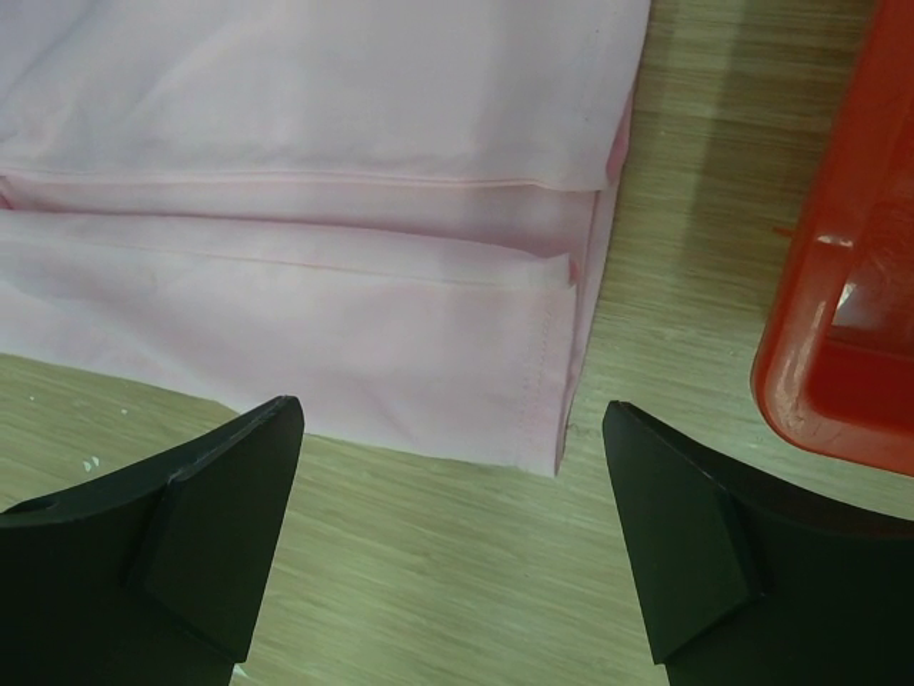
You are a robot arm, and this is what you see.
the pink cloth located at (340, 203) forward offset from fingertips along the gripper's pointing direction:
15 cm
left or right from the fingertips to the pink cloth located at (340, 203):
Left
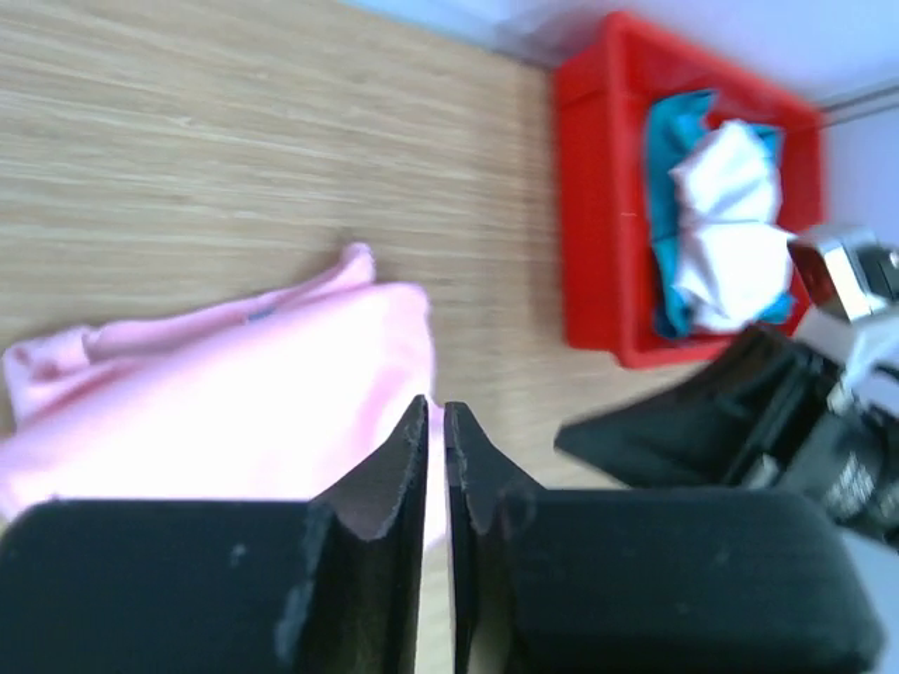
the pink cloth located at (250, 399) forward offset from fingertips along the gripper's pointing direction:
9 cm
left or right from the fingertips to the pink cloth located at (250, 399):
Left
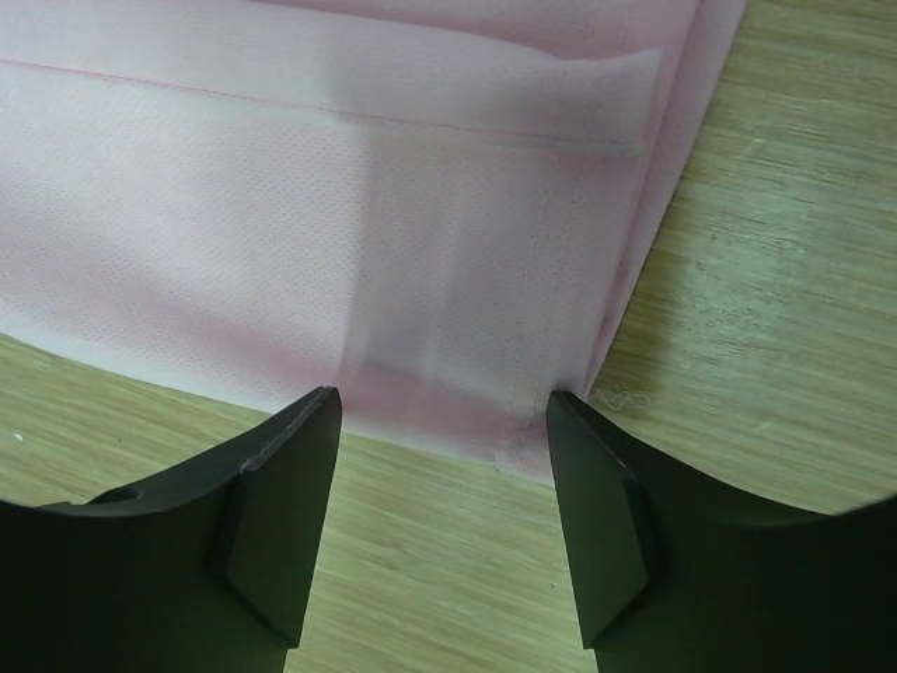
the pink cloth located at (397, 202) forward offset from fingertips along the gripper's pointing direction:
3 cm
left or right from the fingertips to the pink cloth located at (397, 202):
Left
